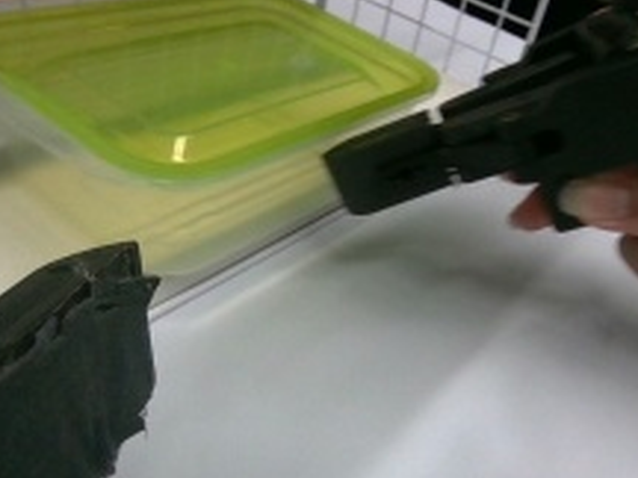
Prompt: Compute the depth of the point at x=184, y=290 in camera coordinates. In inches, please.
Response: ~9.0 in.

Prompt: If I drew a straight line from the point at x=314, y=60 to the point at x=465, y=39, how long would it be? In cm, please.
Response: ~25.3 cm.

